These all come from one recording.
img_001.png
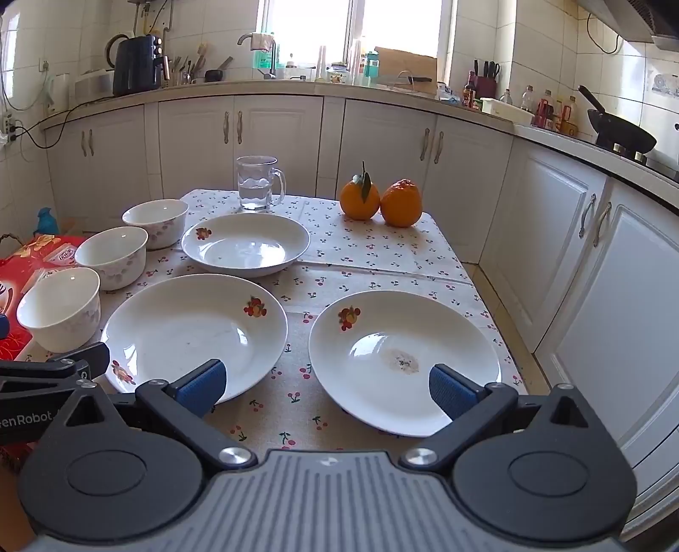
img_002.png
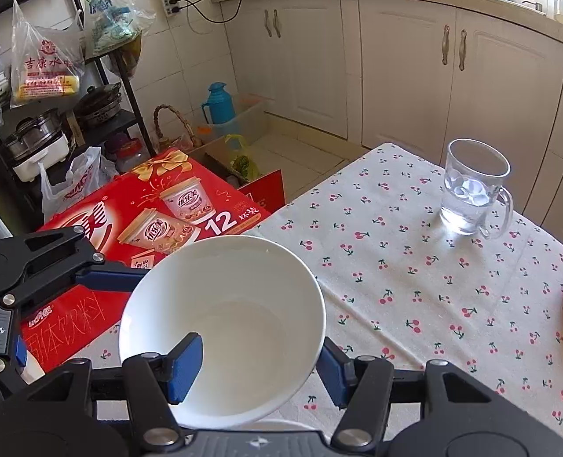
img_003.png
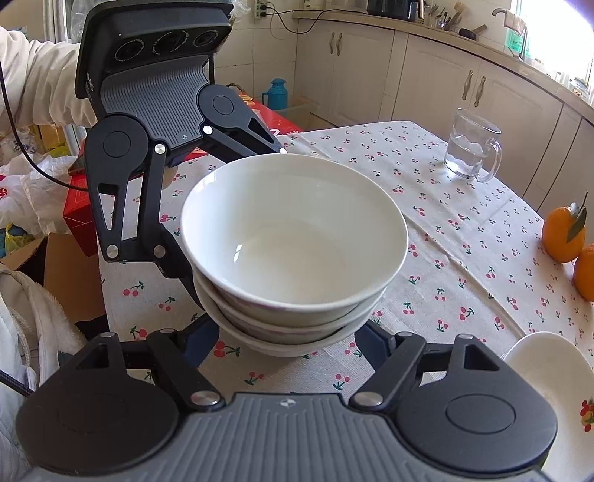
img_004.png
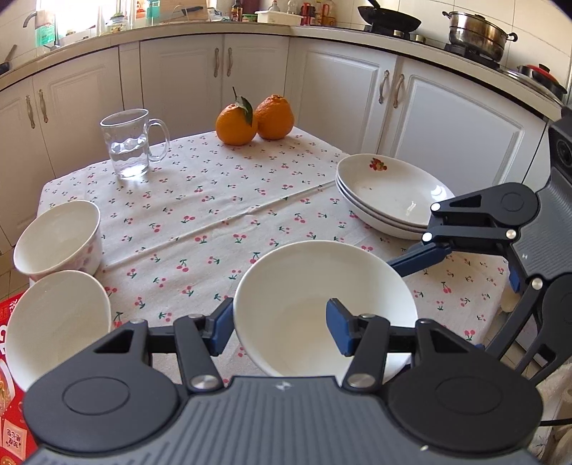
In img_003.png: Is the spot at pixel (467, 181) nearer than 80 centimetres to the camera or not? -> yep
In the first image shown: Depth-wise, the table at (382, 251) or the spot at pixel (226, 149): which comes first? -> table at (382, 251)
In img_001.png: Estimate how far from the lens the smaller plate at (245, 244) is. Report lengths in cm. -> 47.2
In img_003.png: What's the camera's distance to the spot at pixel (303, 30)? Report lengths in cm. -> 133.9
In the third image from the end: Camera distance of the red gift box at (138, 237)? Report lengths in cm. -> 46.1
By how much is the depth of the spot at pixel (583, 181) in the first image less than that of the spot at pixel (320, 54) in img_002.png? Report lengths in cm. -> 56.6
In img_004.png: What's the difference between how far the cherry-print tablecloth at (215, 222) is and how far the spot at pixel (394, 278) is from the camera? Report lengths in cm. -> 14.5
